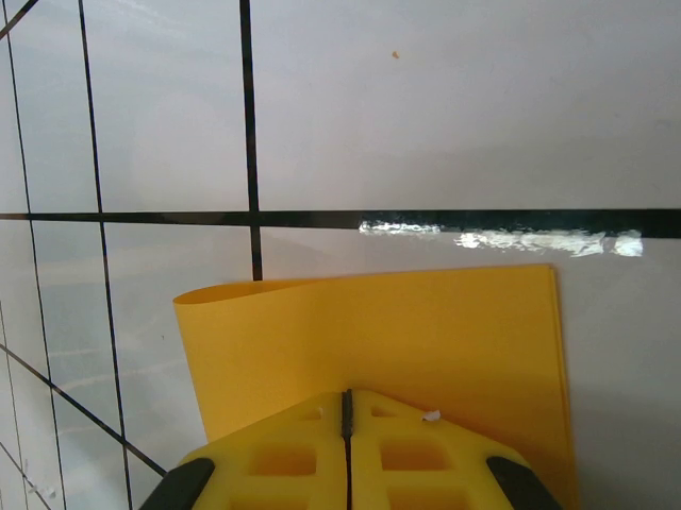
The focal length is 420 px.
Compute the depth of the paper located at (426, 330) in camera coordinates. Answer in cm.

It's about 7.9 centimetres away.

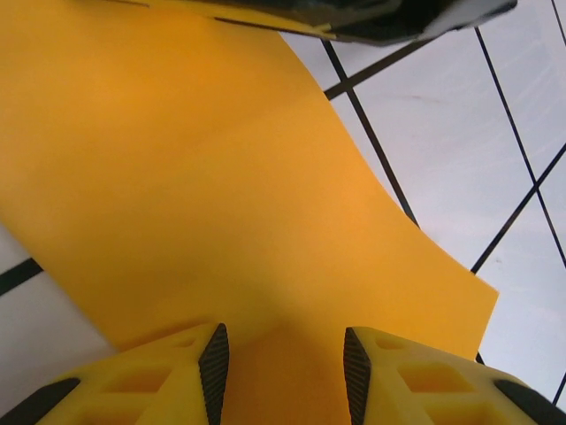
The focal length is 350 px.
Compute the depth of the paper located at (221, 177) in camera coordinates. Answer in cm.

It's about 9.9 centimetres away.

